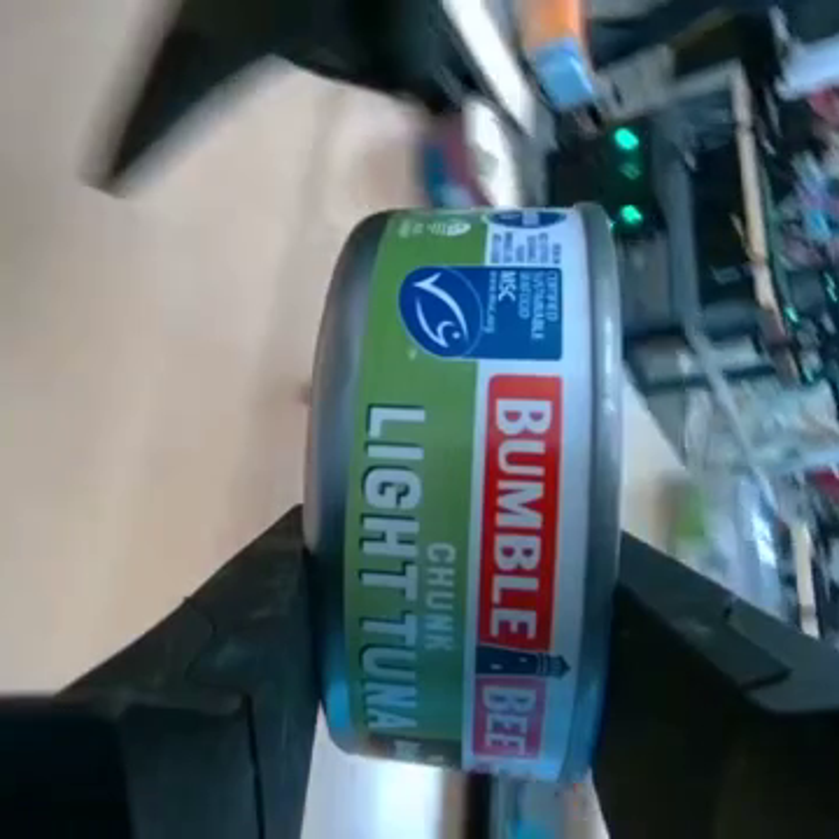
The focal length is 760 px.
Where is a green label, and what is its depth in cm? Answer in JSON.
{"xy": [460, 469], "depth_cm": 7.9}
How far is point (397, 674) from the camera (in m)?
0.086
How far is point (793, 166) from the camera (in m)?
3.503
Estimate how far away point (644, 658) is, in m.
0.072
